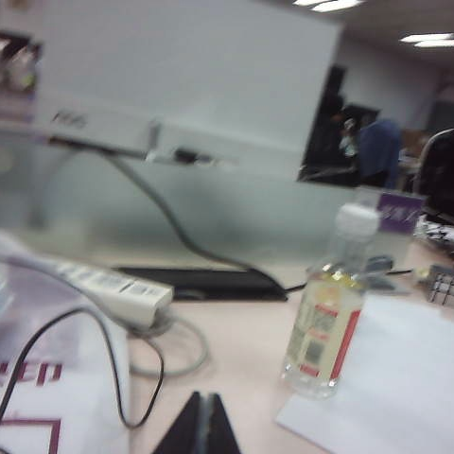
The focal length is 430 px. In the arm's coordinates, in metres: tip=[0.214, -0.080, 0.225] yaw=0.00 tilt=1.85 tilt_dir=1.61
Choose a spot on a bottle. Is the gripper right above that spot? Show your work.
Bottle: at (326, 313)
Where the gripper would land: below the image
Offset right in the image ≈ 0.102 m
Offset up in the image ≈ 0.311 m
Image right, in the arm's axes = (cos(yaw), sin(yaw)) = (cos(0.00), sin(0.00)) = (1.000, 0.000)
Image up, in the arm's axes = (-sin(yaw), cos(yaw)) = (0.000, 1.000)
Move = offset right × image right + offset up × image up = 0.102 × (1.000, 0.000) + 0.311 × (0.000, 1.000) = (0.102, 0.311) m
New position = tip + move = (0.214, -0.080) + (0.102, 0.311) = (0.316, 0.231) m
Length of the move = √(0.102² + 0.311²) = 0.327 m
Lined up (within 0.02 m)? 0.327 ≥ 0.02, so no
